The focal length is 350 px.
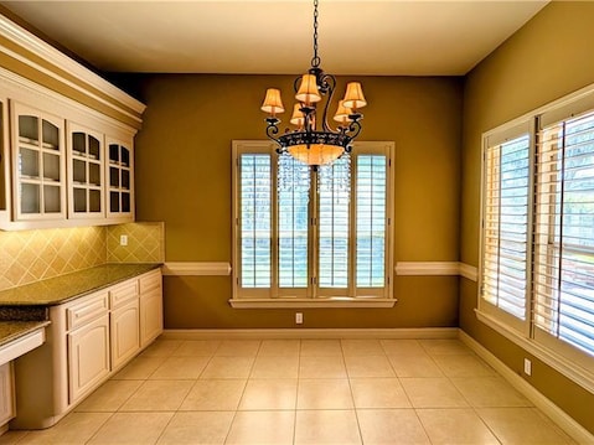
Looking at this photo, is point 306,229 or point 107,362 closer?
point 107,362

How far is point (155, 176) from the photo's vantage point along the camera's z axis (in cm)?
405

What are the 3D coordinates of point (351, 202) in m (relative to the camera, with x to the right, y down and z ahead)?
(0.63, -0.22, 3.92)

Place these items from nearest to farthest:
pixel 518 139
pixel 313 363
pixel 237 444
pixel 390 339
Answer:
pixel 237 444, pixel 518 139, pixel 313 363, pixel 390 339

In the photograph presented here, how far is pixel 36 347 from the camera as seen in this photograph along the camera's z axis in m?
2.44

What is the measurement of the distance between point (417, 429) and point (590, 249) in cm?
162

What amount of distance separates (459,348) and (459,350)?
0.12ft

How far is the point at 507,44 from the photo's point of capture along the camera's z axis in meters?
2.98

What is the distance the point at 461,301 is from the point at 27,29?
16.1ft

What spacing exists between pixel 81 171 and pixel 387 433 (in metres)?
3.27

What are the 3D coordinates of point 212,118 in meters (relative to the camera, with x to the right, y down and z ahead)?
(-0.95, -1.18, 4.00)

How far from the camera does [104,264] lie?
4001mm

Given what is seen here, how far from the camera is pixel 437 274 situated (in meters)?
3.99

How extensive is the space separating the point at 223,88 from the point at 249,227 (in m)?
1.60

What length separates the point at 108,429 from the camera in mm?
2495

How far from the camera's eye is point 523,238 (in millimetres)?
2652

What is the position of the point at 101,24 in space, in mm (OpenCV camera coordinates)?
(-1610, -1640, 2969)

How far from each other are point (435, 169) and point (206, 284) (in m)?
2.98

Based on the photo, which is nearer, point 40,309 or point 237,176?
point 40,309

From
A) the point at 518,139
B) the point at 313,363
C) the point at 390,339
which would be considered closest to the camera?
the point at 518,139

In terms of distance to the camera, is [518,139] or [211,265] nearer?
[518,139]

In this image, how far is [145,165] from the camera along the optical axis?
4045 millimetres

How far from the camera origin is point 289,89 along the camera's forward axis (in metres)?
3.93
